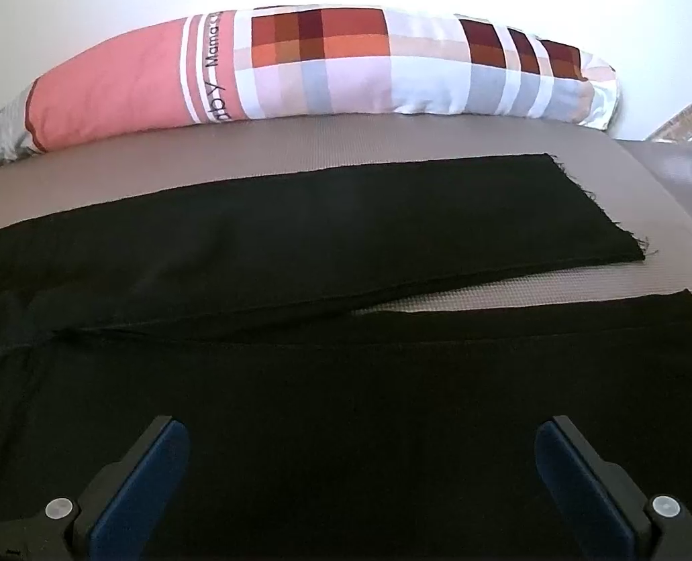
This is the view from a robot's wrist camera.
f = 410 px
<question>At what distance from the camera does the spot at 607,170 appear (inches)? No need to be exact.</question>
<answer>18 in</answer>
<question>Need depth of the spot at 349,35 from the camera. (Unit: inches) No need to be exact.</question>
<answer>18 in</answer>
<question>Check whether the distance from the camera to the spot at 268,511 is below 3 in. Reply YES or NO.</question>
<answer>NO</answer>
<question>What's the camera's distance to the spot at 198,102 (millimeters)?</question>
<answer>486 mm</answer>
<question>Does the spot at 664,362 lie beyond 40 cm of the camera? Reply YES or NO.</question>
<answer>NO</answer>
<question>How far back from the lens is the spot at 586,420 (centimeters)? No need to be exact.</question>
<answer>21 cm</answer>
